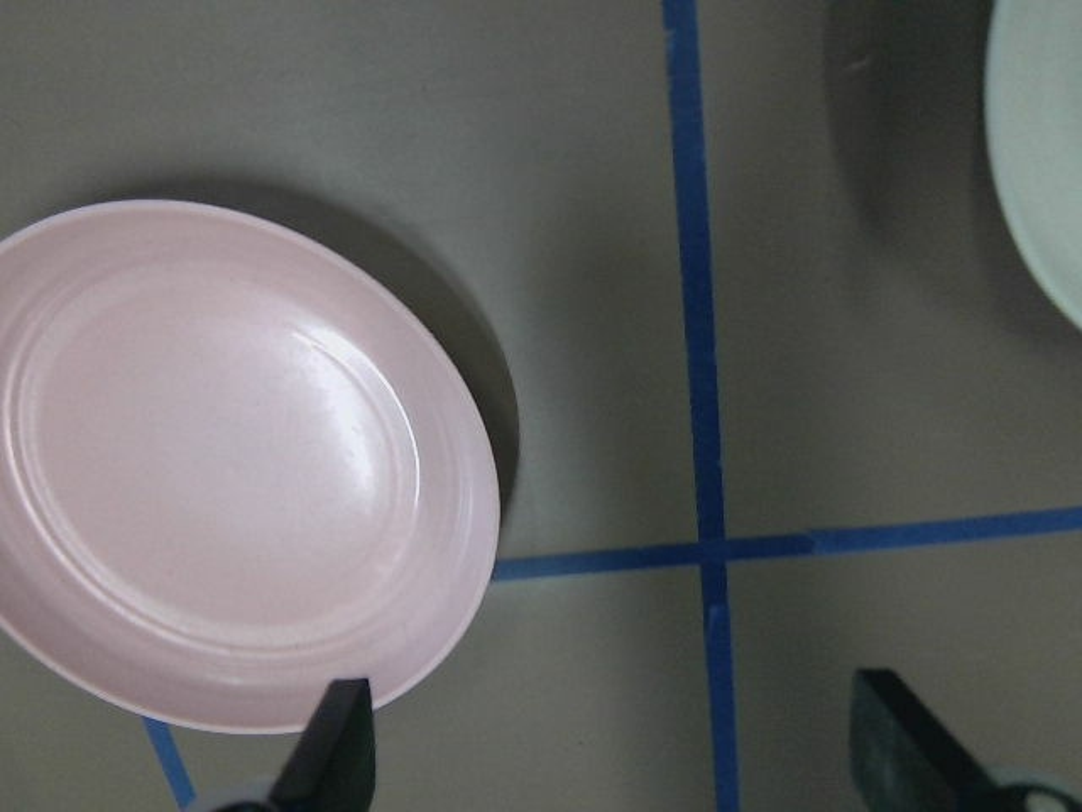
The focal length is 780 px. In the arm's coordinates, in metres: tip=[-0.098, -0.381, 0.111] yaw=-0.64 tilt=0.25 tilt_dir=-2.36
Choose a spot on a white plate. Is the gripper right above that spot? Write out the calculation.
White plate: pixel (1035, 38)
Going straight down, the gripper lands at: (594, 441)
Error right in the picture ≈ 0.122 m
Error up in the picture ≈ 0.128 m
Picture right, in the arm's axes = (cos(yaw), sin(yaw)) = (cos(-0.64), sin(-0.64)) = (0.802, -0.597)
Picture up, in the arm's axes = (-sin(yaw), cos(yaw)) = (0.597, 0.802)
Move = error right × picture right + error up × picture up = 0.122 × (0.802, -0.597) + 0.128 × (0.597, 0.802) = (0.174, 0.030) m
Target = tip + move = (-0.098, -0.381) + (0.174, 0.030) = (0.076, -0.351) m
Distance to move = √(0.174² + 0.030²) = 0.177 m
Lined up (within 0.02 m)? 0.177 ≥ 0.02, so no
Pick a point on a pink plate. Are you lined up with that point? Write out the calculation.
Pink plate: pixel (249, 499)
Going straight down, the gripper lands at: (594, 441)
Error right in the picture ≈ -0.128 m
Error up in the picture ≈ -0.021 m
Picture right, in the arm's axes = (cos(yaw), sin(yaw)) = (cos(-0.64), sin(-0.64)) = (0.802, -0.597)
Picture up, in the arm's axes = (-sin(yaw), cos(yaw)) = (0.597, 0.802)
Move = error right × picture right + error up × picture up = -0.128 × (0.802, -0.597) + (-0.021) × (0.597, 0.802) = (-0.115, 0.060) m
Target = tip + move = (-0.098, -0.381) + (-0.115, 0.060) = (-0.213, -0.321) m
Distance to move = √((-0.115)² + 0.060²) = 0.130 m
Lined up (within 0.02 m)? 0.130 ≥ 0.02, so no
